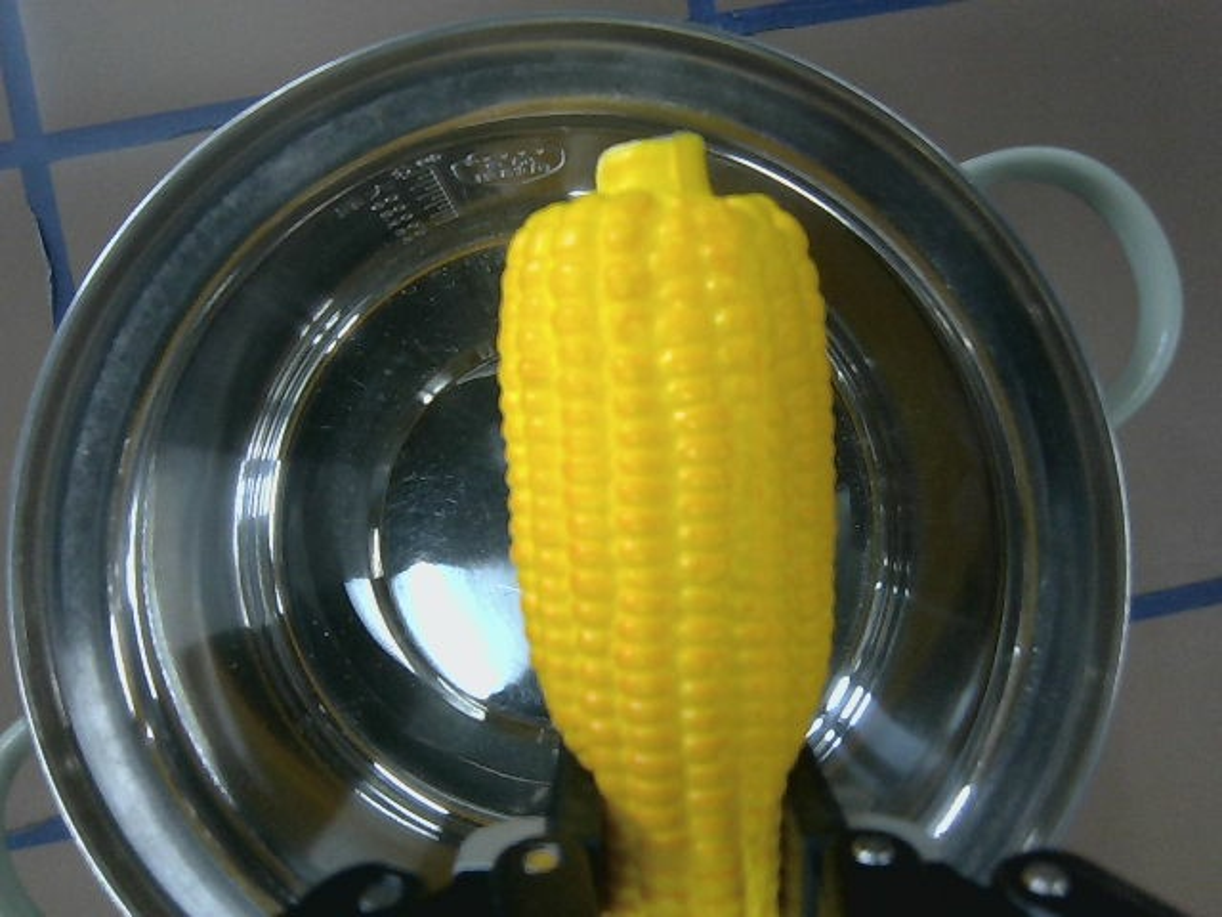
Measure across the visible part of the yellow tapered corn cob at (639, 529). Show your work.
Real size ≈ 4.8 cm
Opposite edges: (513, 538), (833, 517)
Apparent size = √((833 − 513)² + (538 − 517)²) = 321 px
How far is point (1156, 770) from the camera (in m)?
0.339
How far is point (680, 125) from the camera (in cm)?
19.8
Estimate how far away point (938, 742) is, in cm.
22.0
